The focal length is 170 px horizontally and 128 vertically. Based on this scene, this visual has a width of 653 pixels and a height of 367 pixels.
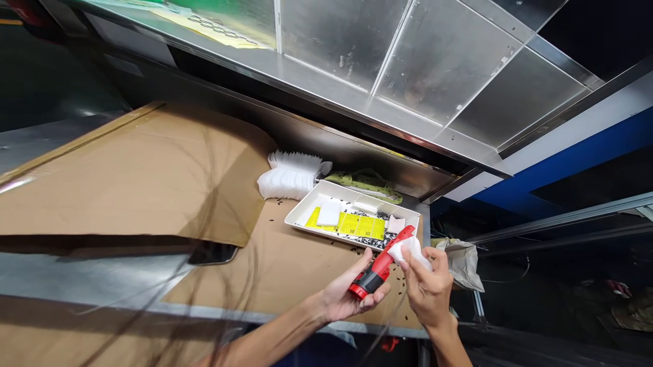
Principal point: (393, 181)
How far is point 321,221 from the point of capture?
20.40 inches

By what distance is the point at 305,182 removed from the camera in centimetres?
51.2

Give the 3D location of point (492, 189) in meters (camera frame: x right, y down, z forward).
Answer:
(0.422, 0.043, 0.706)

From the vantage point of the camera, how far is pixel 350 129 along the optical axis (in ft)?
1.872

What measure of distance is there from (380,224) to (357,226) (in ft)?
0.271

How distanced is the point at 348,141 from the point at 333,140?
0.050 metres

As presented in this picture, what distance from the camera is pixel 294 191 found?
0.498 meters

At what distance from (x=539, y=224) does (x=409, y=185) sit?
594 mm

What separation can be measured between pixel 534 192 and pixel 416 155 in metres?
0.557

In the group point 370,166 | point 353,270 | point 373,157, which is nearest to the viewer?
point 353,270

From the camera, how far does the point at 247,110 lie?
1.689 ft

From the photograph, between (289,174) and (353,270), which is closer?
(353,270)

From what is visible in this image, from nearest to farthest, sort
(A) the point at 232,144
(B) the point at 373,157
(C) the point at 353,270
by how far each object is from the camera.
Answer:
(C) the point at 353,270 < (A) the point at 232,144 < (B) the point at 373,157

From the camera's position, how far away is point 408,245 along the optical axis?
0.271m

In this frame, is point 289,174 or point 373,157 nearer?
point 289,174

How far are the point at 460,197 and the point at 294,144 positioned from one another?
28.78 inches

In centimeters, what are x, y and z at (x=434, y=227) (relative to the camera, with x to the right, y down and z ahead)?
(37.6, 54.7, 151.6)

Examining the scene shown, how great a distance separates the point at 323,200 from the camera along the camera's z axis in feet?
1.891

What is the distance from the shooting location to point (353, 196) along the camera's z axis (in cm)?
62.6

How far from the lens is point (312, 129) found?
0.545 meters

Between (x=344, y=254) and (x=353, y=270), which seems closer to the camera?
(x=353, y=270)

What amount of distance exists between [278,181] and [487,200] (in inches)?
33.26

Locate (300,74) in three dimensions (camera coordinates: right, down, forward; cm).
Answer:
(-21.5, -33.2, 38.6)
